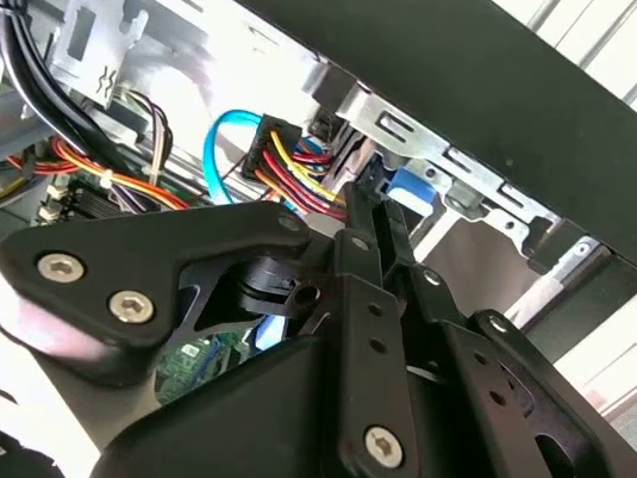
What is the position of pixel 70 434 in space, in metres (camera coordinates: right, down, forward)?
(-0.035, 0.028, 0.066)

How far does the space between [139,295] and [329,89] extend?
0.292ft

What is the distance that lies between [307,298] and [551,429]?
6.1cm

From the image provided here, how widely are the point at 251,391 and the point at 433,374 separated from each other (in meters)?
0.041

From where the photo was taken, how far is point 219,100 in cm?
31.4

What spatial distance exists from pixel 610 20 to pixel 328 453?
1.040ft

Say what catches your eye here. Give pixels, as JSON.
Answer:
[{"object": "cables", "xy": [297, 157]}]

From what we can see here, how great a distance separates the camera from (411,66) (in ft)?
0.426

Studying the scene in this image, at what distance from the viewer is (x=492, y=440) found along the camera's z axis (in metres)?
0.072

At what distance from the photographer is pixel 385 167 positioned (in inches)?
6.53

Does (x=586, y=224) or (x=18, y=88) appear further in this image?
(x=18, y=88)

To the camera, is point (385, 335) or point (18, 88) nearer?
point (385, 335)

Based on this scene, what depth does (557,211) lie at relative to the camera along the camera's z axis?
0.481ft

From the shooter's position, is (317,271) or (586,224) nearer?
(317,271)

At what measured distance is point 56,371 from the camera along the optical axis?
0.229 feet

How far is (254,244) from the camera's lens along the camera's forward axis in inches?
4.12

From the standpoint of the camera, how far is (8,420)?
0.080 meters

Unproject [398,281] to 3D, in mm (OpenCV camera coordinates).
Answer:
(22, 12, 131)
